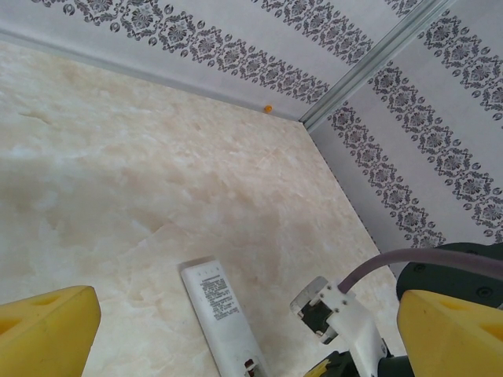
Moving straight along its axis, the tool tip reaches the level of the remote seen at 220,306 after 16.2 cm.
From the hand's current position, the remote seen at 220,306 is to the left.
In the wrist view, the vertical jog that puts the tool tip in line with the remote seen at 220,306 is 17.2 cm down.
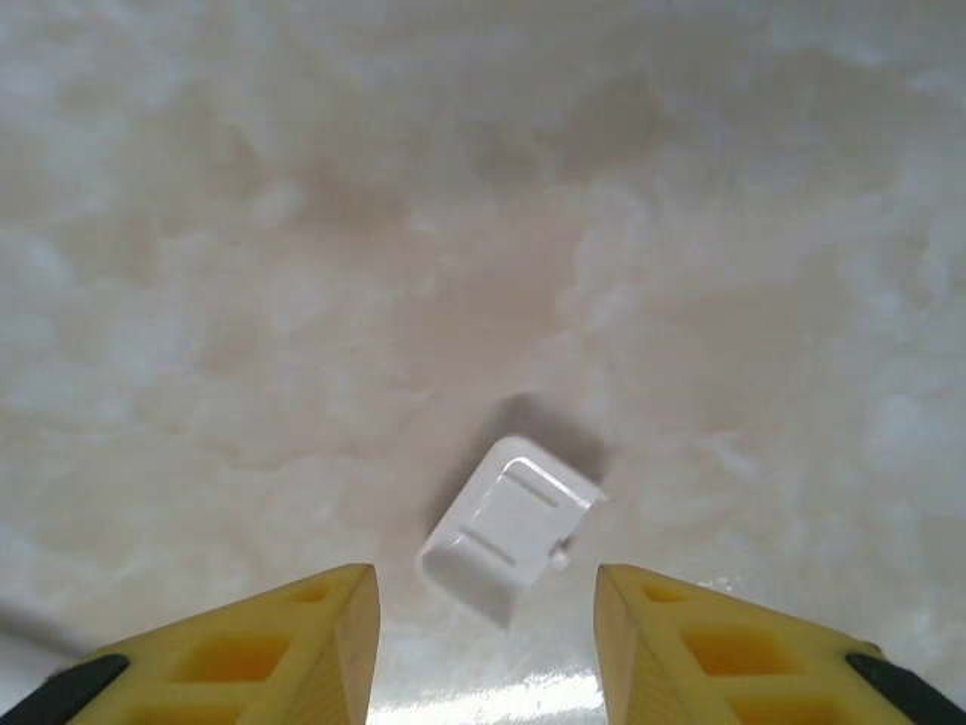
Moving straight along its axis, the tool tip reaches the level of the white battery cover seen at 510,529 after 8.0 cm.
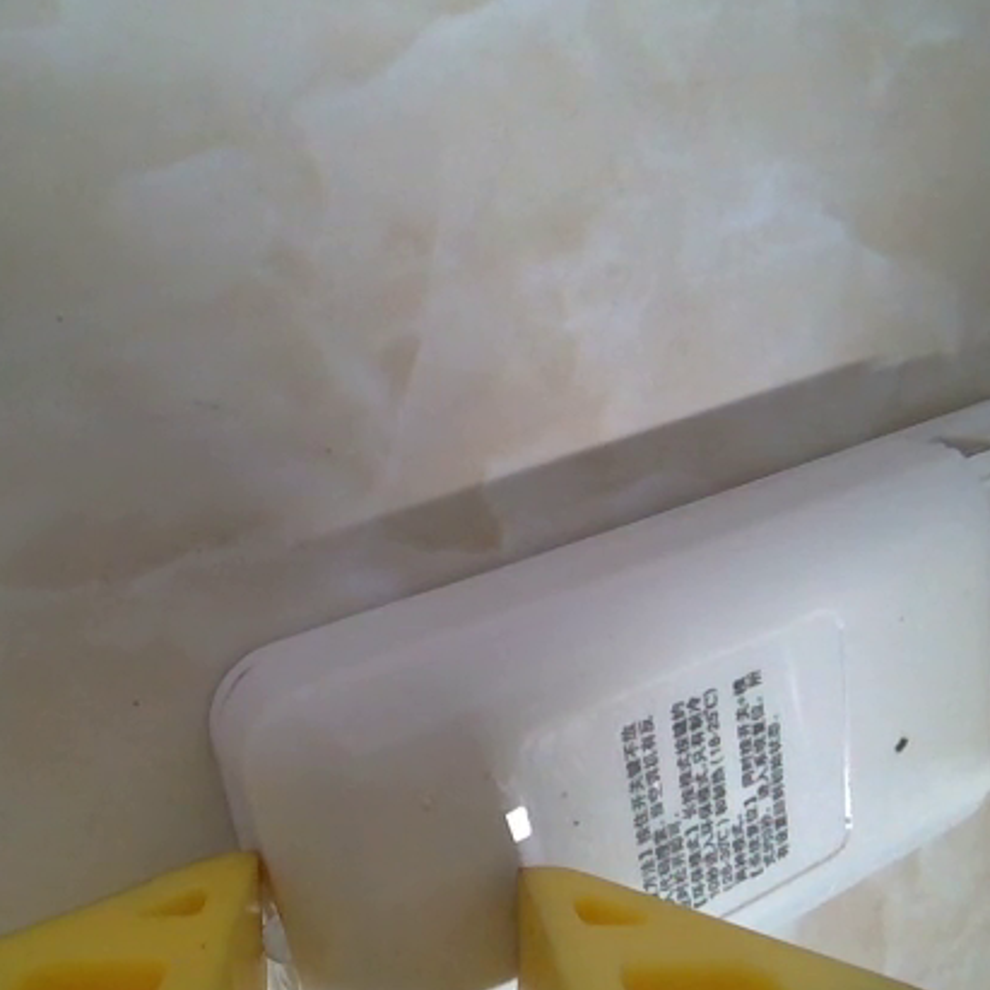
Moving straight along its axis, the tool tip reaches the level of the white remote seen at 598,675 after 0.9 cm.
